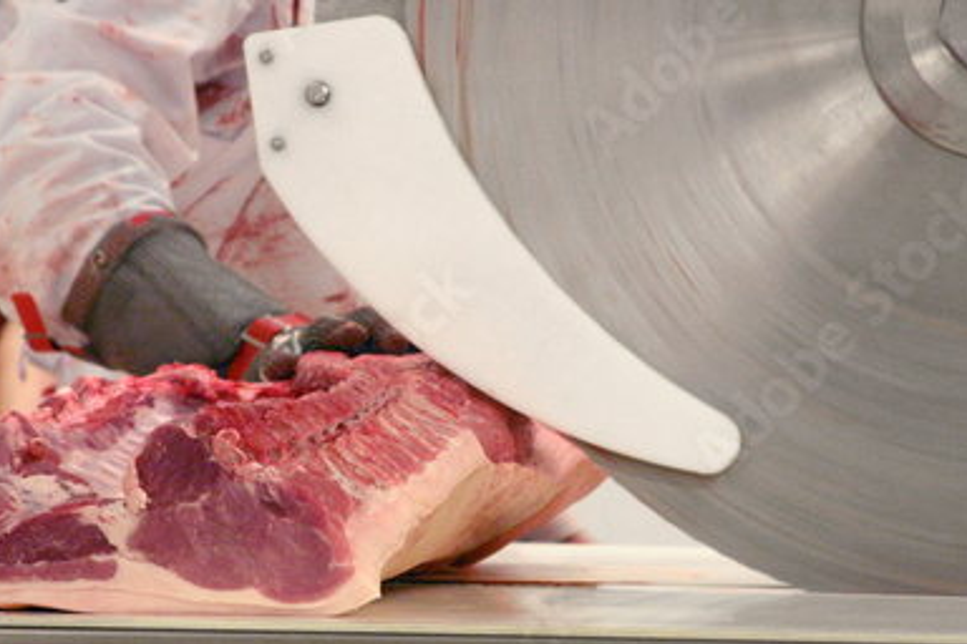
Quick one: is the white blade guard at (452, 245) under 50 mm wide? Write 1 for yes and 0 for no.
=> 0
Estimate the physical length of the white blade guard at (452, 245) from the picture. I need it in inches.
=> I'd guess 16.2 in.
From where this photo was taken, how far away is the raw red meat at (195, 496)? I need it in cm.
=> 131.3 cm.
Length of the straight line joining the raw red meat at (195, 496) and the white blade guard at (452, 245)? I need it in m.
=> I'd say 0.236 m.
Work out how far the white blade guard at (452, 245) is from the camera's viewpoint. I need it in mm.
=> About 1340 mm.
